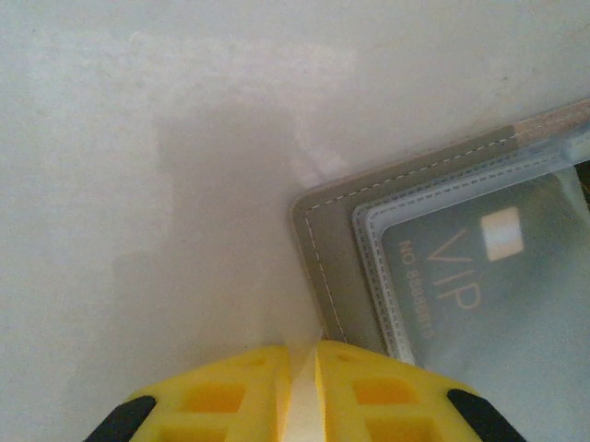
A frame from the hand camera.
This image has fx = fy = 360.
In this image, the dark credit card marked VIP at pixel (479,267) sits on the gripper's right.
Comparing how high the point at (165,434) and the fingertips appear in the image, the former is lower.
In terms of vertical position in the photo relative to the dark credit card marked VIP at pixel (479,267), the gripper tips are further down.
